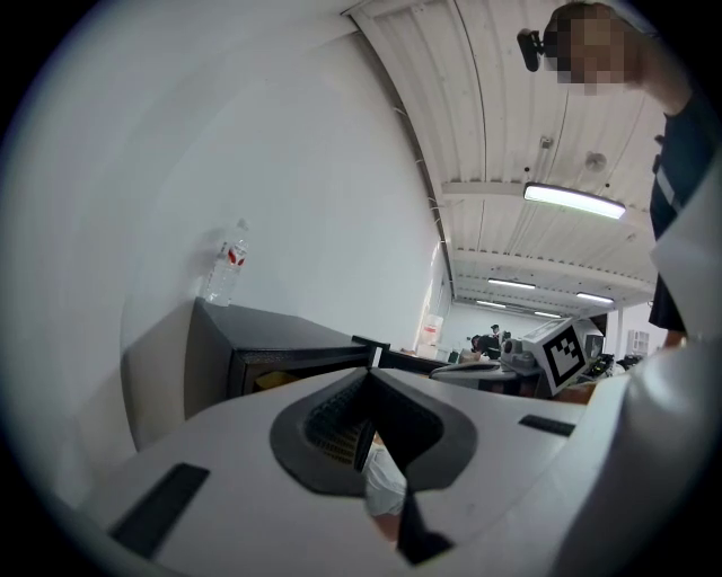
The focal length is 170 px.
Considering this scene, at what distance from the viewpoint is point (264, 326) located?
0.307 meters

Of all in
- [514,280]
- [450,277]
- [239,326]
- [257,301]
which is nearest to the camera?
[239,326]

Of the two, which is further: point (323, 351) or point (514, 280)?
point (514, 280)

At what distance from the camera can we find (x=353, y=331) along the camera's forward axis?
39.72 inches

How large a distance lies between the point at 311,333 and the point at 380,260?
0.853 metres

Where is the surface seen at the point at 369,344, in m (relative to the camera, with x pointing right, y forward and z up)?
(0.014, 0.439, -0.155)

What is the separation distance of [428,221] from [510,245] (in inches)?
77.12

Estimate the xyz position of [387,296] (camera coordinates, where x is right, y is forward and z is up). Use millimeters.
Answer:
(186, 1335, -84)

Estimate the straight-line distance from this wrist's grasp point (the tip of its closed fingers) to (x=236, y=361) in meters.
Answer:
0.164

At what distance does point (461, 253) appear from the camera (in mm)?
3456

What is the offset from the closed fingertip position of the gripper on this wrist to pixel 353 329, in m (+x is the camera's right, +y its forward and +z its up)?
(-0.071, 0.895, -0.209)

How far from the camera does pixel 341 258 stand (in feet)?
2.688

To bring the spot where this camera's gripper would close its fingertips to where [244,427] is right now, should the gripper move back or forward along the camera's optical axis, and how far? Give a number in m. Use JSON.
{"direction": "back", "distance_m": 0.068}

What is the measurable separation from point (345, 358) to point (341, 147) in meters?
0.888

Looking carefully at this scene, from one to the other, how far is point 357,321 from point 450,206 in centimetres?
231.1

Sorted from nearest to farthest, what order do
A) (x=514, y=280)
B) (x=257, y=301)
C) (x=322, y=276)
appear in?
(x=257, y=301)
(x=322, y=276)
(x=514, y=280)

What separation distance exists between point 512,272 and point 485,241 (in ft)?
5.290

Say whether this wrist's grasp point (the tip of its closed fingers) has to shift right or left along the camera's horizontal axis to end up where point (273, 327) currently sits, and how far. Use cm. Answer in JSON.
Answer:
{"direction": "left", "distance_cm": 19.5}

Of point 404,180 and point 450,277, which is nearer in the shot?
point 404,180

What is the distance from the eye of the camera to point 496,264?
3.324m

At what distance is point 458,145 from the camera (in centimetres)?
130.7

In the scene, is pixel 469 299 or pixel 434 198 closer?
pixel 434 198

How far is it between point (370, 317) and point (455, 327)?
4.861 m

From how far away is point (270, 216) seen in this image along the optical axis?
1.601 ft

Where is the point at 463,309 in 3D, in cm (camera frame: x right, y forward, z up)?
(317.6, 498.8, -74.1)

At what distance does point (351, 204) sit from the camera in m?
0.812

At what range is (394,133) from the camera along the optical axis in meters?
1.060
